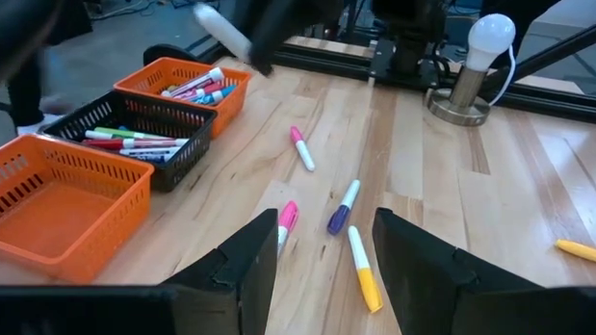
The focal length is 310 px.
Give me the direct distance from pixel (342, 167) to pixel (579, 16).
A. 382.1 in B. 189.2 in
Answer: B. 189.2 in
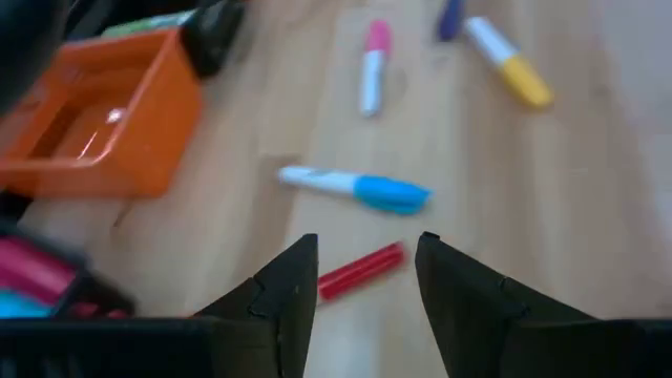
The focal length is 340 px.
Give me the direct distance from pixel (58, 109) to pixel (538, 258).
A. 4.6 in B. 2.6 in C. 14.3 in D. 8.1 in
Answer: C. 14.3 in
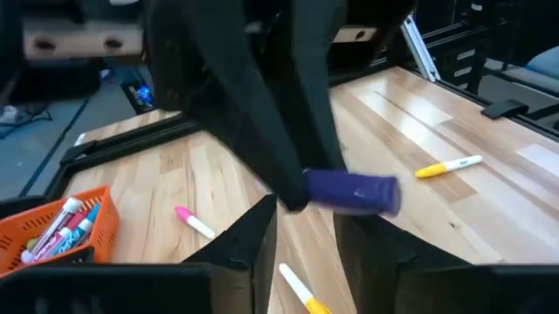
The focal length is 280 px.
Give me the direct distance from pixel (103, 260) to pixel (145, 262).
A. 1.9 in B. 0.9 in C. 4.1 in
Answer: A. 1.9 in
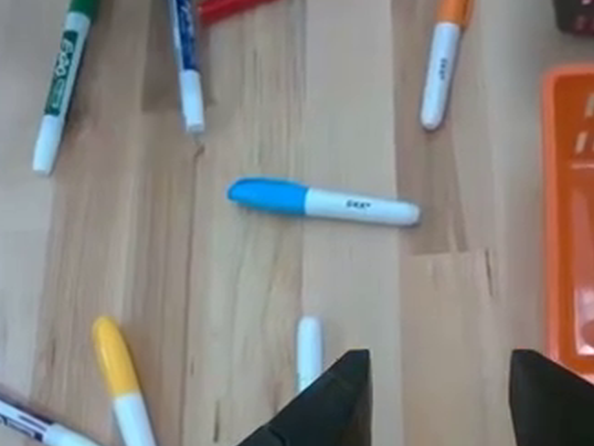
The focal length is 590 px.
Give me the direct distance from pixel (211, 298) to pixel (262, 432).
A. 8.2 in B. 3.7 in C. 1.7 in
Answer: A. 8.2 in
